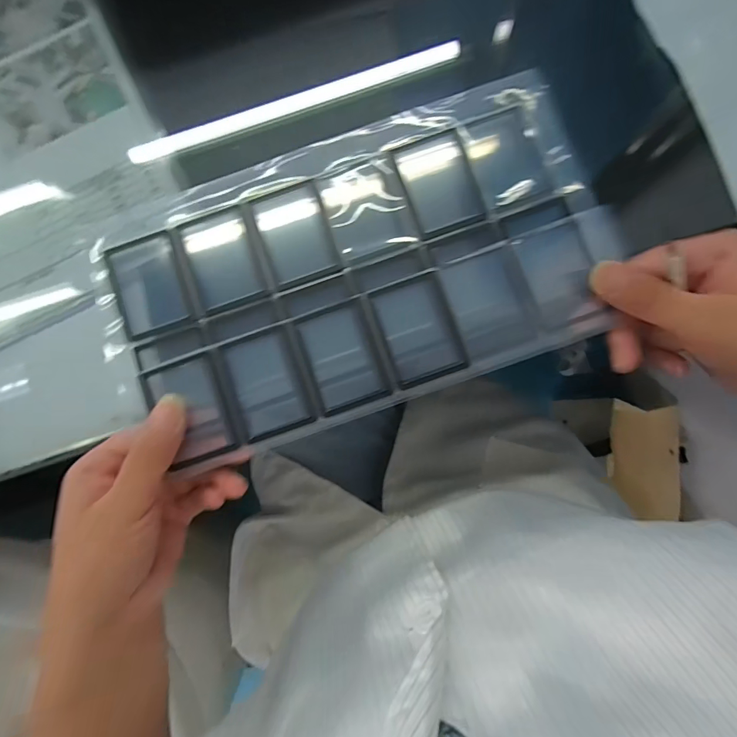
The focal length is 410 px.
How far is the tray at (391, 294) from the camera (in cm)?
25.0
